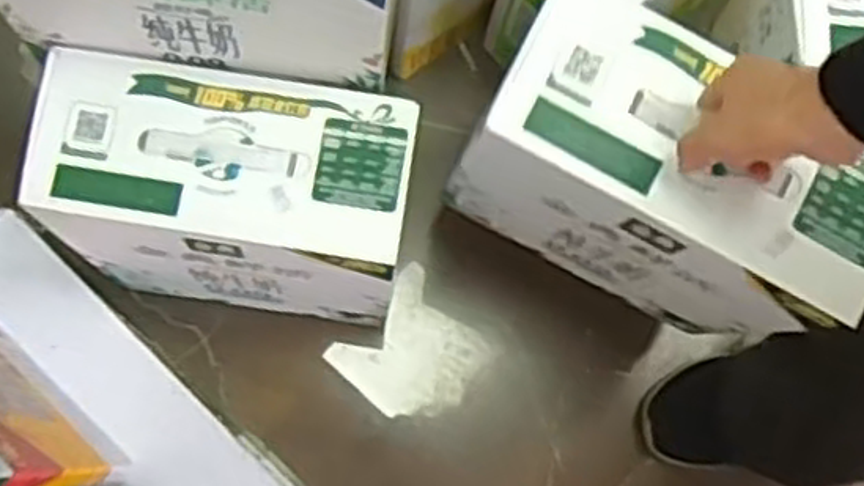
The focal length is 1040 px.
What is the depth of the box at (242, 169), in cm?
87.7
